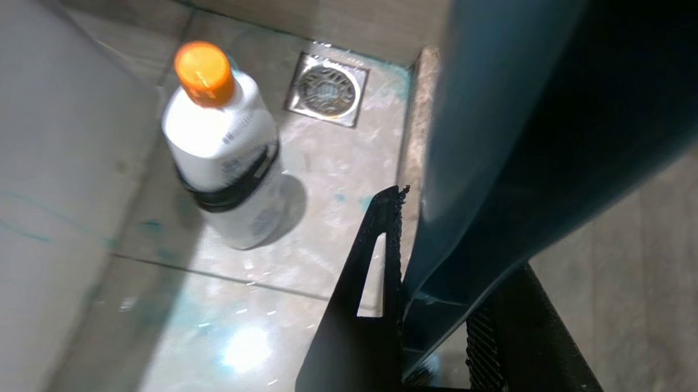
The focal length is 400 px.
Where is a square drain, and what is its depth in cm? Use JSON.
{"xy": [326, 90], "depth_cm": 58.4}
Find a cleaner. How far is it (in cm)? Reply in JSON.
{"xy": [217, 121], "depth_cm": 28.0}
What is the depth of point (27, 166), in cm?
33.9
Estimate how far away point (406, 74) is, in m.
0.621
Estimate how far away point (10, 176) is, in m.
0.324
